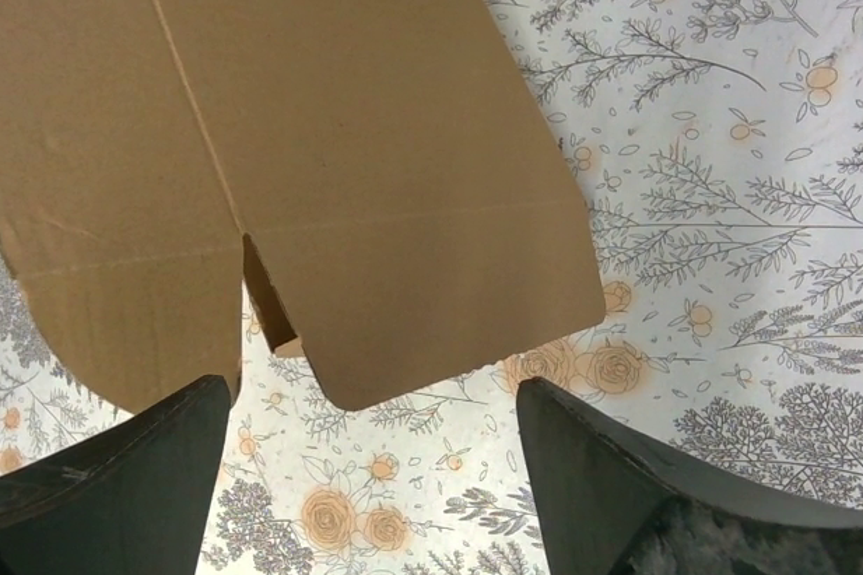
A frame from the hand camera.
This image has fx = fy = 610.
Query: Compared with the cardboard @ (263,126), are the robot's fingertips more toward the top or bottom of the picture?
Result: Bottom
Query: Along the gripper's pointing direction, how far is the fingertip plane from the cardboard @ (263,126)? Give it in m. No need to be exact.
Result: Approximately 0.09 m
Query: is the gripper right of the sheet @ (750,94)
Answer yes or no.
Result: No
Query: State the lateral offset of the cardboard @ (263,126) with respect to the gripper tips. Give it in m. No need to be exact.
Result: Left: 0.03 m
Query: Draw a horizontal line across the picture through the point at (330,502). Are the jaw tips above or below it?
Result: Above
